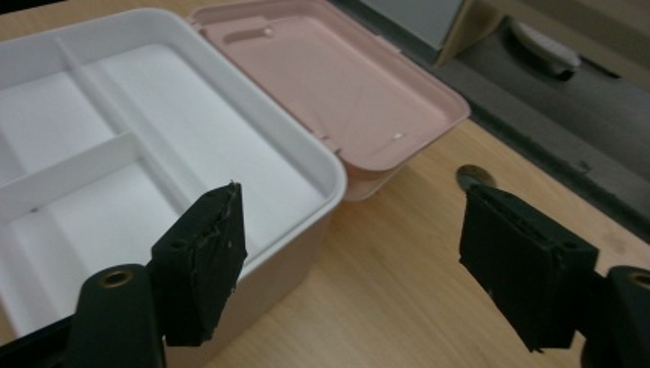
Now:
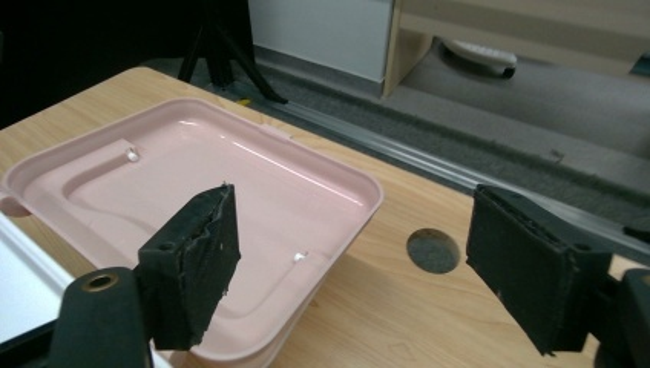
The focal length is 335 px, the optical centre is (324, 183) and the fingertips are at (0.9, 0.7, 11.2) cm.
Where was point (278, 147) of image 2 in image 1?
[384, 59]
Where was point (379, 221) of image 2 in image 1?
[437, 149]
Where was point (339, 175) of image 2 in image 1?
[430, 91]
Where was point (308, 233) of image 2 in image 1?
[405, 122]
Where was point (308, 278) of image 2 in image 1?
[405, 150]
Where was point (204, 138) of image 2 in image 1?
[322, 37]
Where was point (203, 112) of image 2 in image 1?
[324, 14]
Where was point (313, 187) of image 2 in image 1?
[406, 95]
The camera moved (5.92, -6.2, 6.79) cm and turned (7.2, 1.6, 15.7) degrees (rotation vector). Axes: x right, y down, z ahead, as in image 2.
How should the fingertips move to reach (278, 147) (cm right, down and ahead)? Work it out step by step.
Same point in image 1: (384, 59)
Lens distortion: small
Corrected for the turn = (384, 59) rotated by (-7.2, -1.6, -15.7) degrees = (344, 95)
Parallax in x = 344 - 278 = 66 px
Pixels from centre = 344 - 324 = 20 px
Depth = (focal length * move right - pixels from centre * move ahead) / parallax = (335 * 5.92 - 20 * 6.79) / 66 = (1983.2 - 135.8) / 66 = 1847.4 / 66 = 28.0 cm
Right of the camera = (x - centre x) * depth / focal length = (278 - 324) * 28.0 / 335 = -3.8 cm
Down from the camera = (y - centre y) * depth / focal length = (147 - 183) * 28.0 / 335 = -3.0 cm
From the fingertips = (right, down, depth) - fingertips = (-3.8, -3.0, 28.0) - (0.9, 0.7, 11.2) = (-4.7, -3.7, 16.8) cm
Would the fingertips close on that exact spot? no
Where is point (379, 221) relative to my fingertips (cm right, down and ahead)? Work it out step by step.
Same point in image 1: (437, 149)
Lens distortion: small
Corrected for the turn = (437, 149) rotated by (-7.2, -1.6, -15.7) degrees = (418, 163)
Parallax in y = 163 - 221 = -58 px
Pixels from centre = 163 - 183 = -20 px
Depth = (focal length * move down - pixels from centre * move ahead) / parallax = (335 * (-6.2) - (-20) * 6.79) / (-58) = (-2077 - (-135.8)) / (-58) = -1941.2 / (-58) = 33.5 cm
Right of the camera = (x - centre x) * depth / focal length = (379 - 324) * 33.5 / 335 = 5.5 cm
Down from the camera = (y - centre y) * depth / focal length = (221 - 183) * 33.5 / 335 = 3.8 cm
From the fingertips = (right, down, depth) - fingertips = (5.5, 3.8, 33.5) - (0.9, 0.7, 11.2) = (4.6, 3.1, 22.3) cm
Would the fingertips close on that exact spot? no
